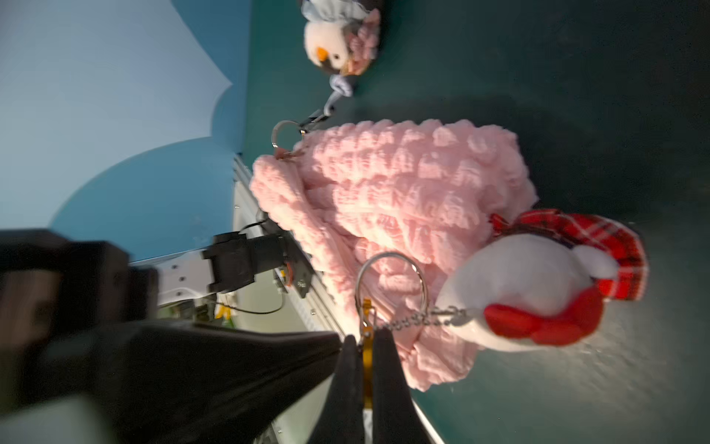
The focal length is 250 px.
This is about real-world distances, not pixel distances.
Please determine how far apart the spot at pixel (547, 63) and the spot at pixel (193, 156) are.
71.0 cm
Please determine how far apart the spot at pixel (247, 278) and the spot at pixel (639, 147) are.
46.1 cm
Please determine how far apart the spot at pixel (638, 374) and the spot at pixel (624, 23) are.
18.9 cm
